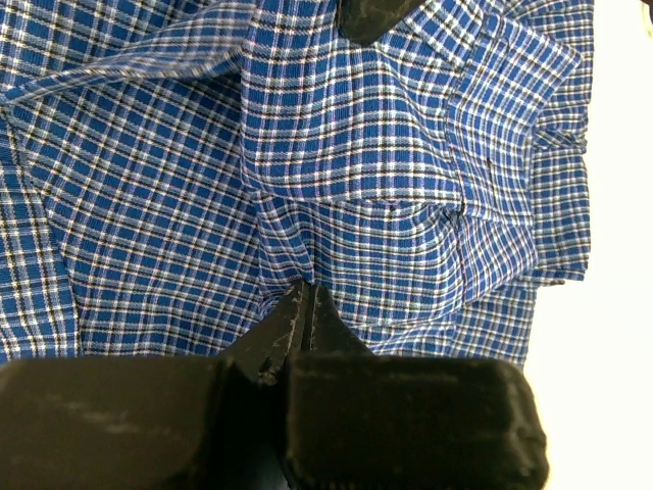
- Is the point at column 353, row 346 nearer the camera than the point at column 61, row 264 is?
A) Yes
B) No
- A) Yes
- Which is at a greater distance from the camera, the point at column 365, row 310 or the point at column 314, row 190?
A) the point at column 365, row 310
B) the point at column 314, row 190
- A) the point at column 365, row 310
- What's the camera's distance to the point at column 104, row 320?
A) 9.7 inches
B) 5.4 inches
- B) 5.4 inches
